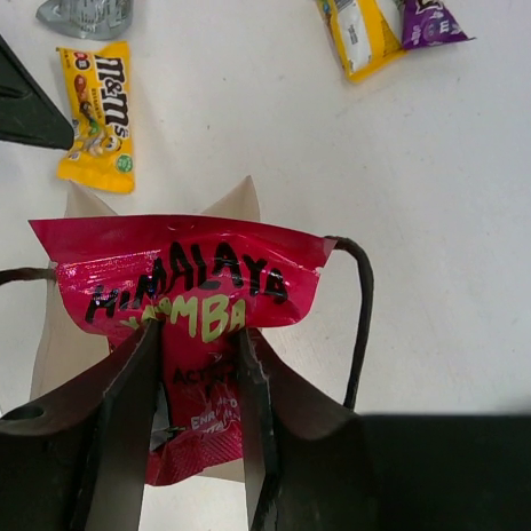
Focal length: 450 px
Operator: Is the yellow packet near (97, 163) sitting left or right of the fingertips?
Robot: left
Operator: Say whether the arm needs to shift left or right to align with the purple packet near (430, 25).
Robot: right
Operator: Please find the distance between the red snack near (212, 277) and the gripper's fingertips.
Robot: ~2.2 centimetres
